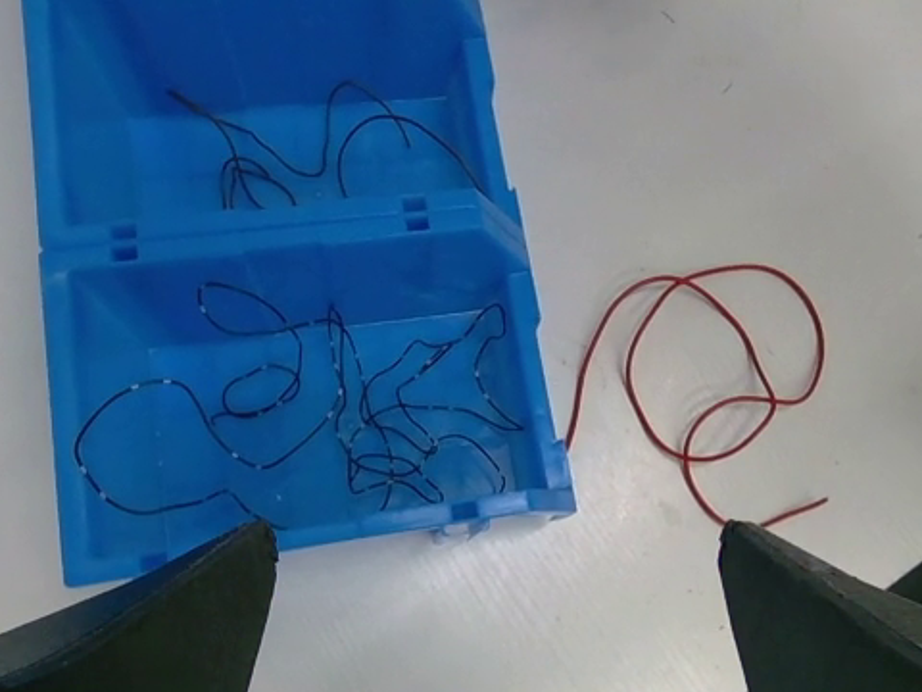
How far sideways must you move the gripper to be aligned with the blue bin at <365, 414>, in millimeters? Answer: left 81mm
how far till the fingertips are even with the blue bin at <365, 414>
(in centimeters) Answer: 21.9cm
